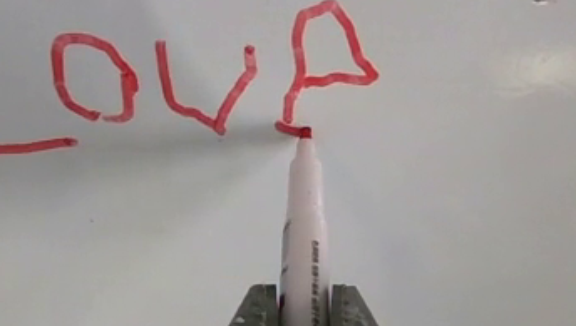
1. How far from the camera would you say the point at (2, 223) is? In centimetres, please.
Approximately 20.0 cm.
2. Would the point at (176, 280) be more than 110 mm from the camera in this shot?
Yes
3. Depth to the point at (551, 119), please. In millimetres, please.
The point at (551, 119) sits about 194 mm away.
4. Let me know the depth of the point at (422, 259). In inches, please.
Maybe 8.7 in.
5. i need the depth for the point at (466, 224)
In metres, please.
0.213 m, roughly.
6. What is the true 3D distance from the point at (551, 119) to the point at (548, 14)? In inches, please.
About 1.2 in.
